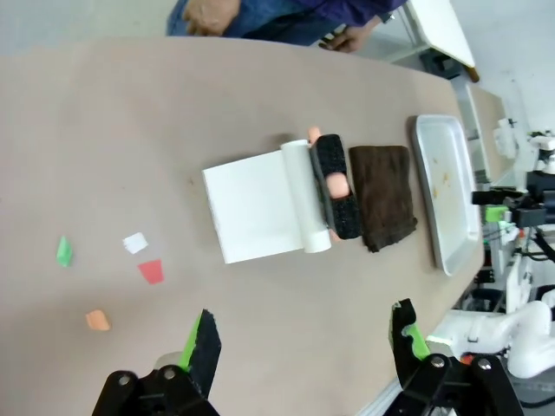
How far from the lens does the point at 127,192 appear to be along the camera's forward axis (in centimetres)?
27.2

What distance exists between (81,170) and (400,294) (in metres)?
0.53

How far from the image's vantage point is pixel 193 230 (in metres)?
0.31

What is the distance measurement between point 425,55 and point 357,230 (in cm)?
346.1

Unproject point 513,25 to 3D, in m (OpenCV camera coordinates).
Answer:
(2.539, -2.014, 2.248)

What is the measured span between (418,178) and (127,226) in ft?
1.80

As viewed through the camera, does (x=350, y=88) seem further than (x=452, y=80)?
No

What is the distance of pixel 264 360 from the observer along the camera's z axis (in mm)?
349

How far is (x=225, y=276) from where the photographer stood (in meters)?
0.33

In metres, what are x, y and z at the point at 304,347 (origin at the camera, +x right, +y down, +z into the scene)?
(0.036, 0.178, 0.389)

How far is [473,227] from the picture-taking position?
2.588ft

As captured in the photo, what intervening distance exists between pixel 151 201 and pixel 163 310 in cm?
10.7

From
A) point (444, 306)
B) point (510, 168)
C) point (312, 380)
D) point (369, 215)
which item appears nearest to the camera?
point (312, 380)

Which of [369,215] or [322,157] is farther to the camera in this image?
[369,215]

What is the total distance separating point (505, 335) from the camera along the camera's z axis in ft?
2.23

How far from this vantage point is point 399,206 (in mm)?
526

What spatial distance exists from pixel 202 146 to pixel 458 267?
632mm

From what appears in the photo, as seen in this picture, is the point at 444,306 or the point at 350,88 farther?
the point at 444,306

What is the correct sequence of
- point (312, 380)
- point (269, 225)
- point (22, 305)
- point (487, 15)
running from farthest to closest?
point (487, 15) → point (312, 380) → point (269, 225) → point (22, 305)

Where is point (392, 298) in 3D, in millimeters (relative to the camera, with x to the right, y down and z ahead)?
(202, 151, 518)

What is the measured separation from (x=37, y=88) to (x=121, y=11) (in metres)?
0.98

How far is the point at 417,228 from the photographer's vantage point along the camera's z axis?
0.59 metres

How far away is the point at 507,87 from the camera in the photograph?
2.59 metres
